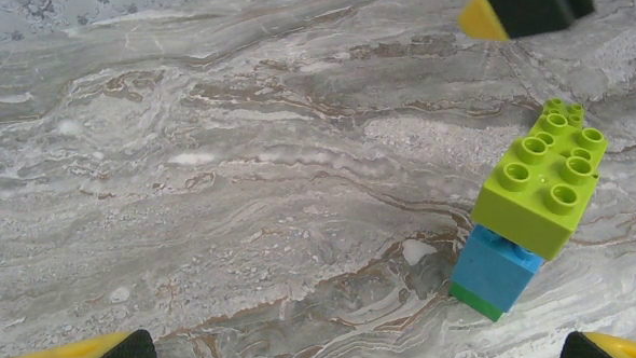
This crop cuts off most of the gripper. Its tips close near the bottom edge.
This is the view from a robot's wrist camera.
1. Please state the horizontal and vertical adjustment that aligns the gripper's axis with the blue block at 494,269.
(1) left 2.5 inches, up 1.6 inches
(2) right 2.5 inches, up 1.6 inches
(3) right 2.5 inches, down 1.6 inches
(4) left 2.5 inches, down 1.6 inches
(3) right 2.5 inches, down 1.6 inches
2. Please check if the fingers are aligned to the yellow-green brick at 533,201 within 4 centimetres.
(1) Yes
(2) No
(2) No
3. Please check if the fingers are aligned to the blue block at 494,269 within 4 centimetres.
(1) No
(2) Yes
(1) No
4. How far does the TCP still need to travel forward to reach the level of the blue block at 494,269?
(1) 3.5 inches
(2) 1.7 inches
(1) 3.5 inches
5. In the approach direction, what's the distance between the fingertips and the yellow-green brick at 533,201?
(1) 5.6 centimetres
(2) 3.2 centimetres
(1) 5.6 centimetres
